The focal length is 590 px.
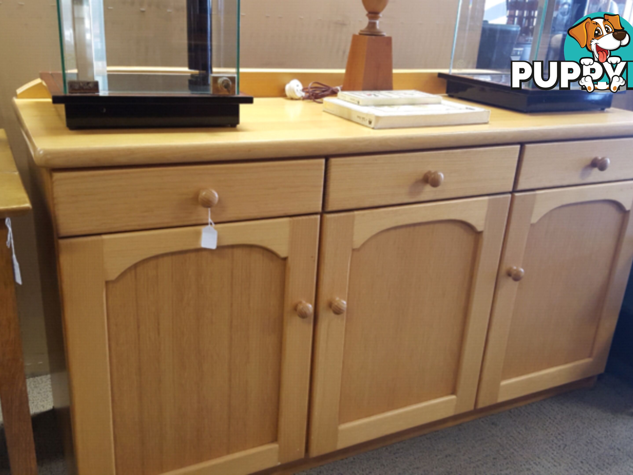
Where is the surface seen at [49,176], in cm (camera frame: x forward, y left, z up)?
(86, 39, 9)

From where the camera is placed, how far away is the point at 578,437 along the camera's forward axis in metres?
1.50

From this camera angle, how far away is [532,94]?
53.4 inches

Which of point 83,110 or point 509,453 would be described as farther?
point 509,453

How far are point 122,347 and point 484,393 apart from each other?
0.89m

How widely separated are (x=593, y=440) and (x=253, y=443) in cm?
87

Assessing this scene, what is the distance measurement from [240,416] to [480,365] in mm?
594

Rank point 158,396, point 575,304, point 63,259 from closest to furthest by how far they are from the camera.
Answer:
point 63,259, point 158,396, point 575,304

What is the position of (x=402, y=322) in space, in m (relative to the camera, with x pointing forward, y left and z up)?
(1.25, -0.18, -0.18)

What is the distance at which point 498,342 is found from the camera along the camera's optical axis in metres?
1.40

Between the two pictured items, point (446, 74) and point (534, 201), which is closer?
point (534, 201)

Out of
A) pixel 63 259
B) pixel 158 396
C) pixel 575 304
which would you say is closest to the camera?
pixel 63 259

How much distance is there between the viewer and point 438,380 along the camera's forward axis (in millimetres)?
1373

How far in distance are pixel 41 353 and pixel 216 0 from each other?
3.48ft

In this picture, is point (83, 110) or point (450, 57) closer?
point (83, 110)

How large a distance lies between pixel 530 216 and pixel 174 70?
2.63 ft

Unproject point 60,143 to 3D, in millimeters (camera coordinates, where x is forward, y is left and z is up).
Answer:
(860, 379, 140)

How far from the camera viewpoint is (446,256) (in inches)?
49.2

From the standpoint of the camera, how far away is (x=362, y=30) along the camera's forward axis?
1.37 meters

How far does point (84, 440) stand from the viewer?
1.01 m

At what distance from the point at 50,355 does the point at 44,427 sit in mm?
215

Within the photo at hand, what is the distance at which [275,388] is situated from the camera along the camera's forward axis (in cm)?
117

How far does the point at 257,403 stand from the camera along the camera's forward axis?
1163 mm
